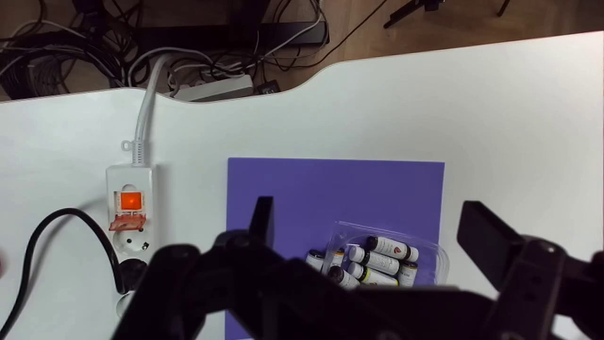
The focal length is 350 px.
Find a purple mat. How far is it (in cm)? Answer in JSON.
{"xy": [340, 191], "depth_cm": 49.6}
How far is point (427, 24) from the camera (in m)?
1.425
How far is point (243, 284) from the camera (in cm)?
11.3
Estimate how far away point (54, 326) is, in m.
0.430
